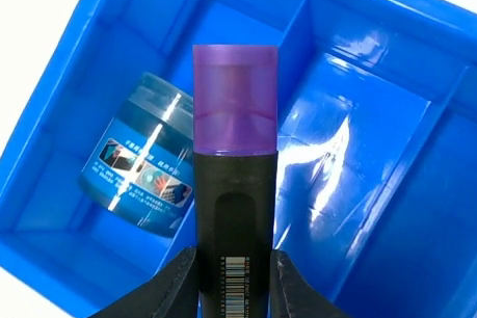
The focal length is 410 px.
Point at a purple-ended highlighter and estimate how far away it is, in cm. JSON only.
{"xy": [235, 94], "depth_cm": 11.6}
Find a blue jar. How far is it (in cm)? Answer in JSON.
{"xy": [138, 169], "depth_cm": 20.2}
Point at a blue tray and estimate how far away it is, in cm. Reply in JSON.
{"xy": [434, 208], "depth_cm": 23.5}
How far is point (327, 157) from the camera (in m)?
0.246
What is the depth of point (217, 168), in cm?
12.4
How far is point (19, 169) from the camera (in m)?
0.199
